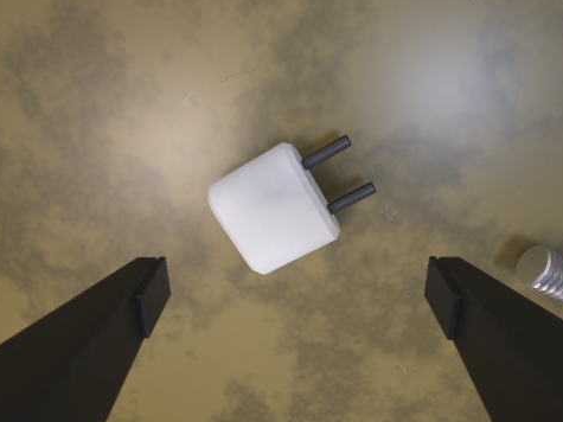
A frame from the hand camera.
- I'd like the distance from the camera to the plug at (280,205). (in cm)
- Roughly 14.0cm from the viewpoint.
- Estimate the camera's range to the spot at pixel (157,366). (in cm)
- Its depth is about 19.2cm.
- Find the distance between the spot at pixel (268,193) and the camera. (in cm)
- Looks like 13.9cm.
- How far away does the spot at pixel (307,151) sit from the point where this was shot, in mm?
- Estimated at 153mm.
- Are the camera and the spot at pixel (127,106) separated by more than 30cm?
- no
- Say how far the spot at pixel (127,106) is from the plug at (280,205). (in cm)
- Roughly 6.8cm in a straight line.
